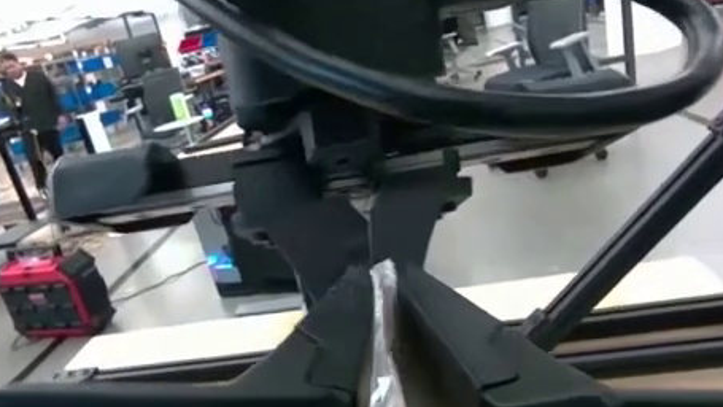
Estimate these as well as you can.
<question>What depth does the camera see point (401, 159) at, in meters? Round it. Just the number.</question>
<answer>0.17</answer>
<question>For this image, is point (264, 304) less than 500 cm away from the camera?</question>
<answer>Yes</answer>
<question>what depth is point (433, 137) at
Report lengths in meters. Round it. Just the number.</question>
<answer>0.17</answer>
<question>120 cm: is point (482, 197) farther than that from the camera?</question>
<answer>Yes</answer>
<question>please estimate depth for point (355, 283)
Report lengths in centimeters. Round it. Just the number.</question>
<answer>9</answer>
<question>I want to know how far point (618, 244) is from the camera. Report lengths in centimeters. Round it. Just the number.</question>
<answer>42</answer>
